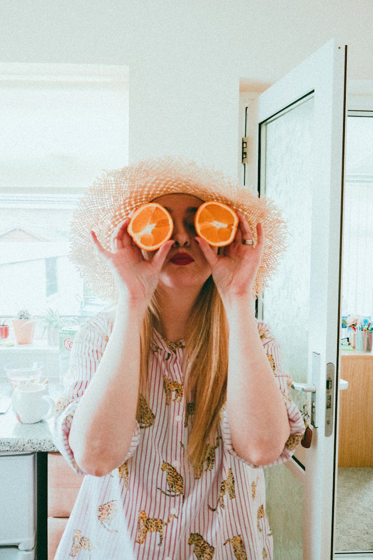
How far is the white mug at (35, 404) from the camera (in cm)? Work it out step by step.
Endpoints: (11, 403), (54, 404)
True span ~ 16.7 cm
Apparent span = sqrt((54 - 11)**2 + (404 - 403)**2) = 43 px
Focal length ~ 390 px
Distance from the camera = focal length * true span / apparent span = 390 * 16.7 / 43 = 151.5 cm
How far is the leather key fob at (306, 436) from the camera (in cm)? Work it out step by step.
Endpoints: (311, 429), (303, 448)
True span ~ 6.4 cm
Apparent span = sqrt((311 - 303)**2 + (448 - 429)**2) = 21 px
Distance from the camera = focal length * true span / apparent span = 390 * 6.4 / 21 = 118.9 cm
